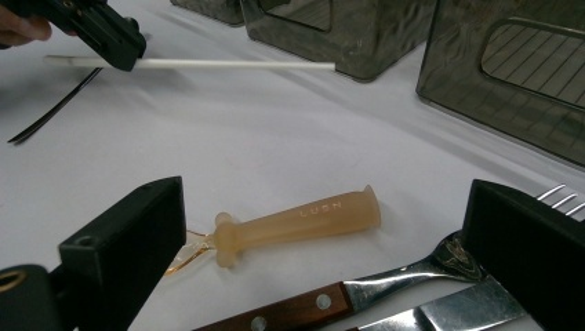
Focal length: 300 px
depth at the surface at (189, 116) (millimeters) = 226
lens-to-stick near (235, 64) distance (millimeters) = 253
the translucent amber spoon near (304, 219) z distance from camera (millimeters) = 139
the surface at (214, 214) z-depth (millimeters) = 163
the surface at (226, 239) camera distance (millimeters) = 142
the surface at (14, 108) to the surface at (209, 160) depth separation (millimeters) = 75
